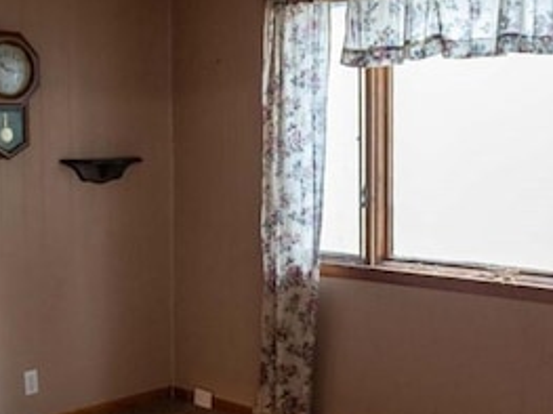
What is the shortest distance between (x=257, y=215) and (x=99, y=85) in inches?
40.9

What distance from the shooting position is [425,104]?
4.01 m

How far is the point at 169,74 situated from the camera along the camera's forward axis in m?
4.92

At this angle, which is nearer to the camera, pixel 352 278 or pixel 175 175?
pixel 352 278

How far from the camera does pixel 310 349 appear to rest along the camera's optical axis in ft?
14.0

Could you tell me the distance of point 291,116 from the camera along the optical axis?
13.9 ft

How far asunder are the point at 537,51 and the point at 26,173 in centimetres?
235

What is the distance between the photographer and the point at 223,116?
4671mm

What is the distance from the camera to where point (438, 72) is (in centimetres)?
397

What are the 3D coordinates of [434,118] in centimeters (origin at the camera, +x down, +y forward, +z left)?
(-38, 399, -68)

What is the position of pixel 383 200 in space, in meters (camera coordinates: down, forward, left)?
(-0.03, 4.15, -0.48)

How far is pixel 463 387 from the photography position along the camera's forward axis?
12.6ft

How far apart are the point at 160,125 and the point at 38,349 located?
1.36m

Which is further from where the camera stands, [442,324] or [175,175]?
[175,175]

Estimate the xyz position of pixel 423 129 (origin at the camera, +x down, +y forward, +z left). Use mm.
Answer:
(-340, 4027, -639)

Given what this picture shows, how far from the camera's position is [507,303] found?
3.70 metres

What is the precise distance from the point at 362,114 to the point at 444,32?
2.04 feet

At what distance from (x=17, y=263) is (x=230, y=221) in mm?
1094

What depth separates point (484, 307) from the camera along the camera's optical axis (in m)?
3.76

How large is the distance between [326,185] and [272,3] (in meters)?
0.90
